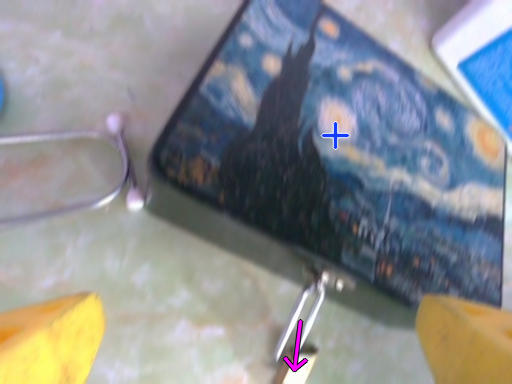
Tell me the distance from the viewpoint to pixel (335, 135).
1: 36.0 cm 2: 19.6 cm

2

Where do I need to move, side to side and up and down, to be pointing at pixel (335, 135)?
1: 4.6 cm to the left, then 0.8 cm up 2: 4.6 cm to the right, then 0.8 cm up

2

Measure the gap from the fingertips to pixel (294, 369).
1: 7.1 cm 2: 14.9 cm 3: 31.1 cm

2

